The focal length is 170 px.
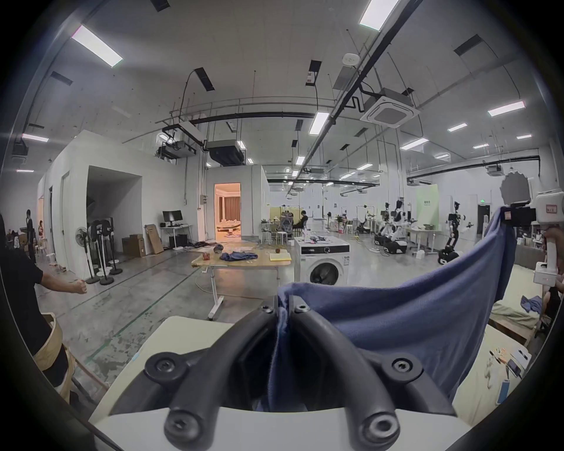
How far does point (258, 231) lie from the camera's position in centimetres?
666.1

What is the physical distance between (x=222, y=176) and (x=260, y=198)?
1.865 meters

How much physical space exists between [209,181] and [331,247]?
6119mm

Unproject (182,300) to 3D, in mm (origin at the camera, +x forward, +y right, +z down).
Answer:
(1936, -1421, 1063)

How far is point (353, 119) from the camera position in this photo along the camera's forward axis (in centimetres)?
587.7

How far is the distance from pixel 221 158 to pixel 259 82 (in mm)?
3003

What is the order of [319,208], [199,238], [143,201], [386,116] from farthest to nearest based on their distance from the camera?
[319,208]
[199,238]
[143,201]
[386,116]

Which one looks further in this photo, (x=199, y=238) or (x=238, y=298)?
(x=199, y=238)

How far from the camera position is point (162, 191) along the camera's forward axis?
4609 millimetres

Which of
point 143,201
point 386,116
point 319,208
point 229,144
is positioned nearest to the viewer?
point 386,116

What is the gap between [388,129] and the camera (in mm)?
4677

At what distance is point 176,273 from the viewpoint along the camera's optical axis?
291.5 cm

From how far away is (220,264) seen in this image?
1.540 m

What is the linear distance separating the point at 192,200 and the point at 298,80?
557.2cm

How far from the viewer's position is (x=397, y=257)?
374.9 cm

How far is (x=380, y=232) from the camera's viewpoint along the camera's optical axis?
5361mm

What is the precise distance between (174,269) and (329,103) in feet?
23.210

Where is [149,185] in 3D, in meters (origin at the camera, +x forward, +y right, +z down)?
(3.986, -4.104, -1.265)

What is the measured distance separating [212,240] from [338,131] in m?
7.768

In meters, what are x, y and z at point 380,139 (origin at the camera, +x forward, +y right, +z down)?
(5.982, 4.414, -3.880)

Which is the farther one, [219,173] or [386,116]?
[219,173]

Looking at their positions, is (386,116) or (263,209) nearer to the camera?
(386,116)

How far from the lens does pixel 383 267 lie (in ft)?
10.596
